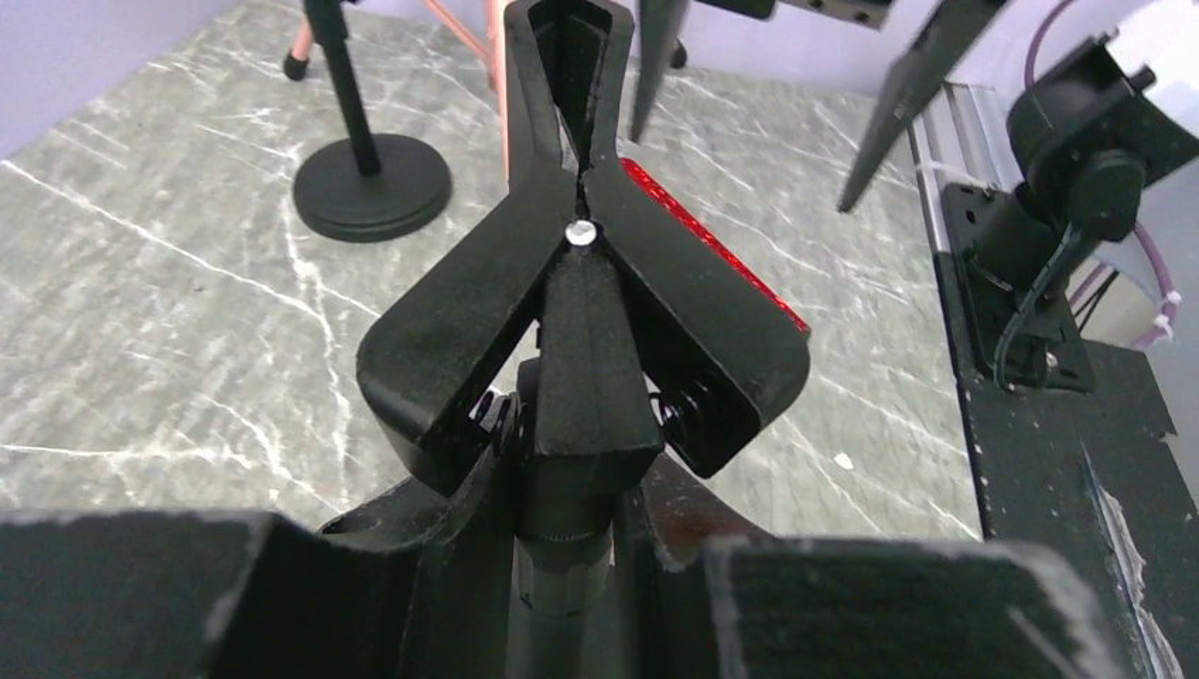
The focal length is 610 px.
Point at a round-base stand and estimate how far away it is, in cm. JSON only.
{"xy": [359, 208], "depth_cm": 42.8}
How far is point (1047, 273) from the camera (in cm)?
38.6
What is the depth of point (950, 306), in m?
0.425
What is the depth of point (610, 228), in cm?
10.1
